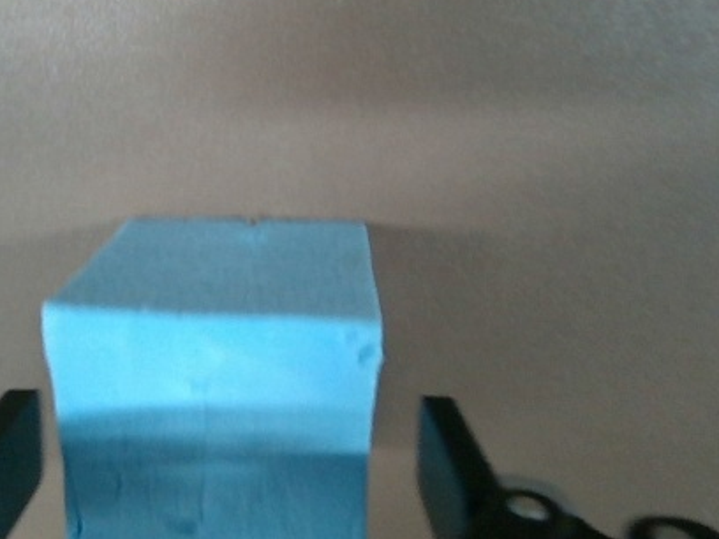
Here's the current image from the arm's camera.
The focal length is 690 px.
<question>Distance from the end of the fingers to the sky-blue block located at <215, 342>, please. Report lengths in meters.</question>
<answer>Approximately 0.067 m</answer>
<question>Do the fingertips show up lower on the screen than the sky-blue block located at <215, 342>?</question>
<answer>Yes</answer>
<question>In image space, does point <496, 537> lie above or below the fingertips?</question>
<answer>Below</answer>
